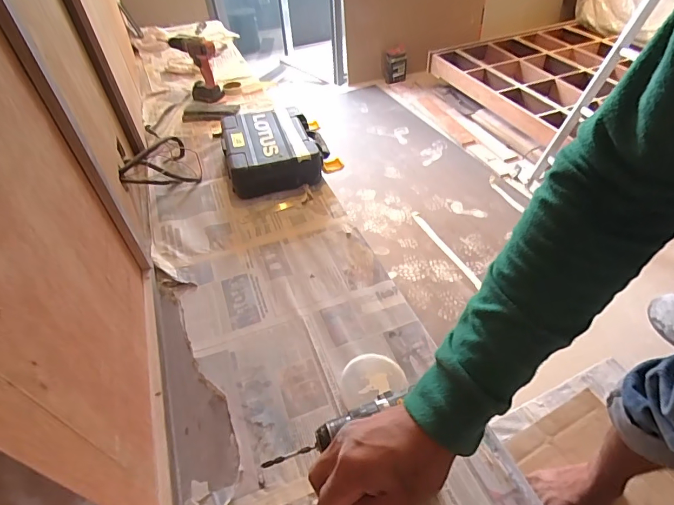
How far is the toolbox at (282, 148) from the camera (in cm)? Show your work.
Opposite edges: (223, 153), (329, 153)
Actual size ~ 32.1 cm
Size in the image = 329 - 223 = 106 px
Focal length ~ 410 px
Distance = focal length * actual size / size in the image = 410 * 32.1 / 106 = 124.2 cm
